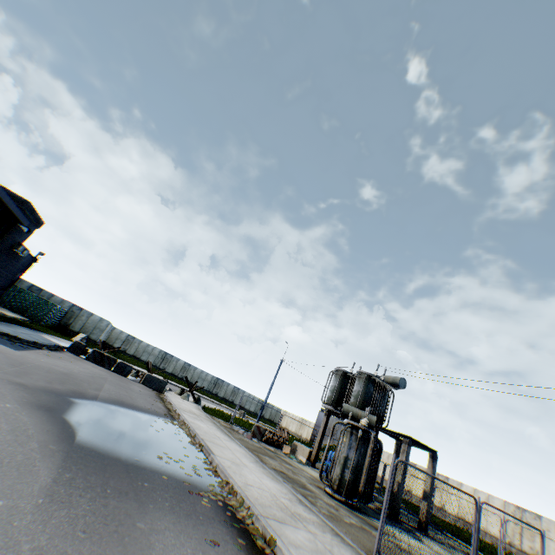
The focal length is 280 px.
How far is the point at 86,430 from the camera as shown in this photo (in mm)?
6453

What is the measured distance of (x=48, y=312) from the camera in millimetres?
29094

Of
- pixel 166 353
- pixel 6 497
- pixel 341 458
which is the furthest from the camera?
pixel 166 353

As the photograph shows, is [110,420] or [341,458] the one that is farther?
[341,458]

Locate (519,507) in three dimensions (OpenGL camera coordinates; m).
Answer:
(20.18, -19.24, -23.19)

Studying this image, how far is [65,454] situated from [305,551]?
15.2 ft

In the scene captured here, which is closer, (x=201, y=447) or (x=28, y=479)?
(x=28, y=479)

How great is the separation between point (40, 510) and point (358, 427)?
459 inches

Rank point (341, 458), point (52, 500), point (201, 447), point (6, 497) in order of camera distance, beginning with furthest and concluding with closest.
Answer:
1. point (341, 458)
2. point (201, 447)
3. point (52, 500)
4. point (6, 497)

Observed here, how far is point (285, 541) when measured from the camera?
16.6 feet

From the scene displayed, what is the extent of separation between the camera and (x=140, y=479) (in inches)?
208

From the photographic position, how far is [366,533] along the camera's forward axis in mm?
8227

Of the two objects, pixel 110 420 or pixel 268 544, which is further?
pixel 110 420

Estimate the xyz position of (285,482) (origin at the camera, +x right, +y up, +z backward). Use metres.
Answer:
(0.29, -7.30, -9.88)

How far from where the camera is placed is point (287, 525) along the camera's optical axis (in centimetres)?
592

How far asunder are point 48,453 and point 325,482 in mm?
10918

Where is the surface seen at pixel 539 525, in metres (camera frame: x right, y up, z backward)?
(20.56, -19.47, -21.75)

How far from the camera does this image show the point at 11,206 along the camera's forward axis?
1577 centimetres

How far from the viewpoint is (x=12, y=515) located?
3.02 meters

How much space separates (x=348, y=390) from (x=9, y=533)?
18431 mm

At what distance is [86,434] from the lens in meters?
6.25

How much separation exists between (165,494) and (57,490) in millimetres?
1990

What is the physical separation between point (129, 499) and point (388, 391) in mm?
18127
